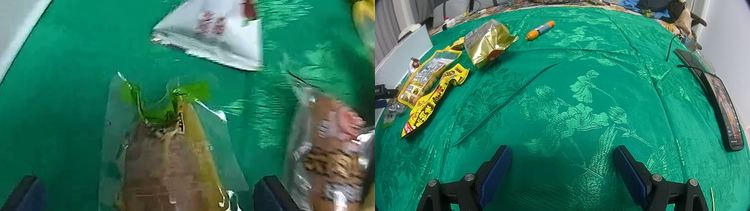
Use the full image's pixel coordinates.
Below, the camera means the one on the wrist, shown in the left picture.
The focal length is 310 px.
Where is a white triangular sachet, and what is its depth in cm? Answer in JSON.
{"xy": [220, 18], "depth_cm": 13.9}
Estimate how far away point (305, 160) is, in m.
0.116
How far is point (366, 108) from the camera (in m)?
0.150
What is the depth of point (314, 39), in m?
0.172
